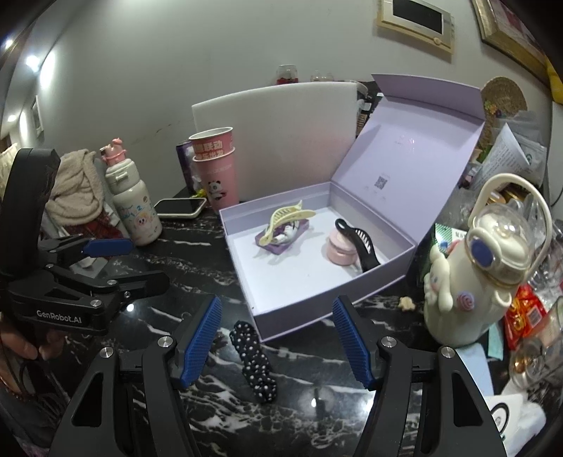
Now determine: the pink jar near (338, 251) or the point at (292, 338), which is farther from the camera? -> The pink jar near (338, 251) is the more distant one.
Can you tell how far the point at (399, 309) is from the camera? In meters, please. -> 0.239 m or so.
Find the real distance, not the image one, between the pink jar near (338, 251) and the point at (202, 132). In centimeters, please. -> Roughly 35.9 cm.
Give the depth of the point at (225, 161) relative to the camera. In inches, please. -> Around 15.0 in.
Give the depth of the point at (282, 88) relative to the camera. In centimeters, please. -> Somewhere near 31.9 cm.
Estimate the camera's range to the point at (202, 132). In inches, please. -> It's about 15.6 in away.
